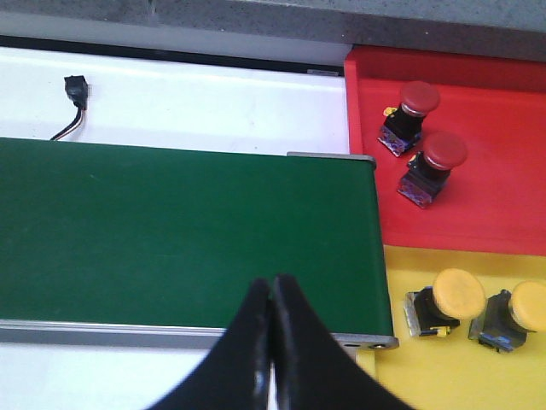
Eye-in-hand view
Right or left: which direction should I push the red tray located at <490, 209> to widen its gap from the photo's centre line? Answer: right
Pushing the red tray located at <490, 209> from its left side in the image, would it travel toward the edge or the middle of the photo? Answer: the edge
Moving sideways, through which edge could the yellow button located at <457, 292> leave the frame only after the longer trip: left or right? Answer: left
